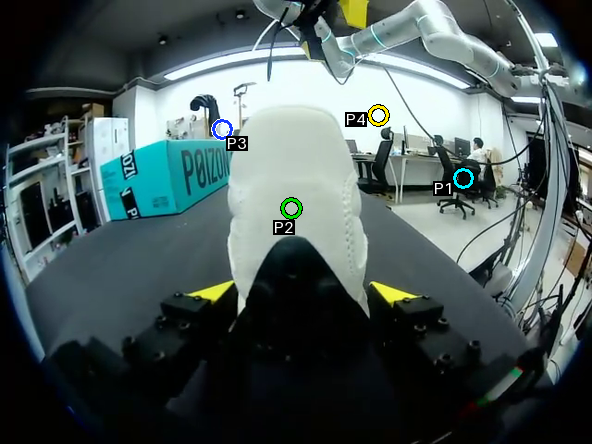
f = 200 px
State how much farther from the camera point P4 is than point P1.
About 3.1 feet.

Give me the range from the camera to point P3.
About 9.3 feet.

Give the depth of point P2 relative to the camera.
About 0.2 feet.

